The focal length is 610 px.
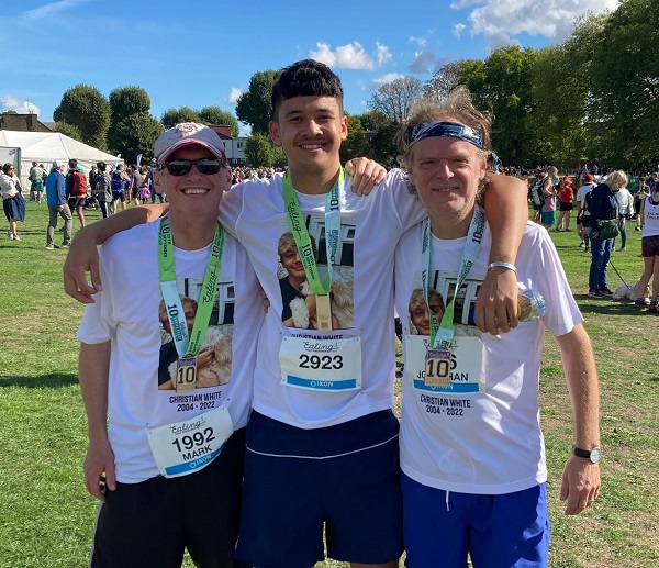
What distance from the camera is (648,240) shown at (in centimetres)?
1012

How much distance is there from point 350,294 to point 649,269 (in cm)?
951

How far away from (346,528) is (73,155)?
47.6 meters

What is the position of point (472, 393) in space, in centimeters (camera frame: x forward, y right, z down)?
(222, 52, 40)

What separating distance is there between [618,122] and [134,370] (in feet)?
140

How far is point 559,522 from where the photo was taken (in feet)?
12.8

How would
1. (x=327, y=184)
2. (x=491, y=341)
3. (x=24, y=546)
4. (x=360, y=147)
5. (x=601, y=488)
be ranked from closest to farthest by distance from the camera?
(x=491, y=341), (x=327, y=184), (x=24, y=546), (x=601, y=488), (x=360, y=147)

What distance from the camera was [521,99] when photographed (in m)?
57.8

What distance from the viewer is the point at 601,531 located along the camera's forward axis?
3777 mm

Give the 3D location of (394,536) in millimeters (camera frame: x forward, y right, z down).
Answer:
(2465, 264, 1021)

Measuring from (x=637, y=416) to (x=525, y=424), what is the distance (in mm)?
4016

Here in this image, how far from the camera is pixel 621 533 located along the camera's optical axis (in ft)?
12.3

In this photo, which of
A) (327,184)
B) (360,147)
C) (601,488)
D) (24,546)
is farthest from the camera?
(360,147)

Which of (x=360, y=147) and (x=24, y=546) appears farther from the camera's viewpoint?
(x=360, y=147)

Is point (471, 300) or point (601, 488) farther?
point (601, 488)

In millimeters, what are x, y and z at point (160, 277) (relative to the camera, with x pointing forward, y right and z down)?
(2438, -674, -26)

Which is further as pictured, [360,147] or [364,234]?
[360,147]

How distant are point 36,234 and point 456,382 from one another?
19207 millimetres

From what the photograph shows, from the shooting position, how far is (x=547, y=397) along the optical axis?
241 inches

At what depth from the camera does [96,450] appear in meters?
2.46

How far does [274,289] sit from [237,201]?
0.43m

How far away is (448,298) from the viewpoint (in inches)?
88.7

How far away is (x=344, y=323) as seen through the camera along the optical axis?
97.8 inches
